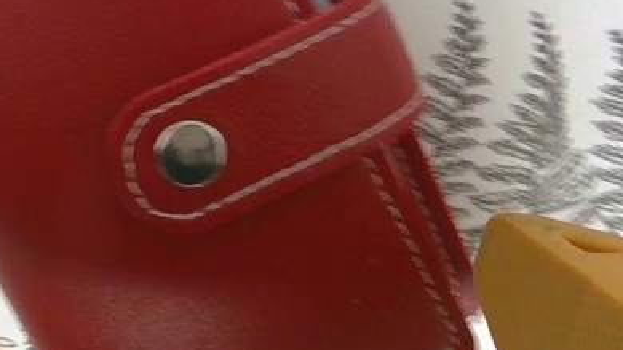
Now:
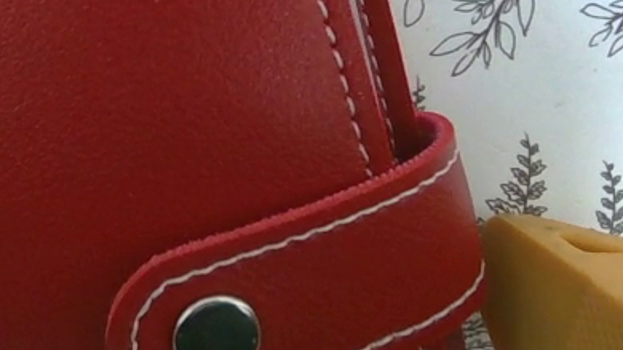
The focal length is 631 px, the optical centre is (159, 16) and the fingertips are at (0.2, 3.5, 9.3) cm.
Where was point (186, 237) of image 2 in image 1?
[157, 82]
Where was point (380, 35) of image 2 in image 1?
out of view
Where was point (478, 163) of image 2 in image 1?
[418, 24]
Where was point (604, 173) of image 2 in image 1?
[531, 21]
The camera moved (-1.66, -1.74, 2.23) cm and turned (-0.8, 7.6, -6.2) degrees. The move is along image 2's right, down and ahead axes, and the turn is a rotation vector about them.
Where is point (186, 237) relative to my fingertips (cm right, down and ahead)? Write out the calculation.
Same point in image 1: (157, 82)
Lens distortion: small
With the camera's turn undone = (157, 82) rotated by (0.8, -7.6, 6.2) degrees = (66, 69)
Parallax in y = 69 - 237 = -168 px
Pixels from centre = 69 - 16 = 53 px
Depth = (focal length * move down - pixels from centre * move ahead) / parallax = (631 * (-1.74) - 53 * 2.23) / (-168) = (-1097.94 - 118.19) / (-168) = -1216.13 / (-168) = 7.2 cm
Right of the camera = (x - centre x) * depth / focal length = (186 - 159) * 7.2 / 631 = 0.3 cm
Down from the camera = (y - centre y) * depth / focal length = (237 - 16) * 7.2 / 631 = 2.5 cm
Offset = (right, down, depth) - fingertips = (0.3, 2.5, 7.2) - (0.2, 3.5, 9.3) = (0.1, -1.0, -2.1) cm
If I closed now, would that point be between the fingertips? maybe
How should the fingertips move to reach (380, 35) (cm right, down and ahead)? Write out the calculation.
Same point in image 1: out of view, so can't triangulate
Depth ≈ 7.8 cm
Right of the camera = (x - centre x) * depth / focal length = (380 - 159) * 7.8 / 631 = 2.7 cm
Down from the camera = (y - centre y) * depth / focal length = (35 - 16) * 7.8 / 631 = 0.2 cm
Offset = (right, down, depth) - fingertips = (2.7, 0.2, 7.8) - (0.2, 3.5, 9.3) = (2.5, -3.3, -1.5) cm
If I closed now, would that point be between the fingertips? no
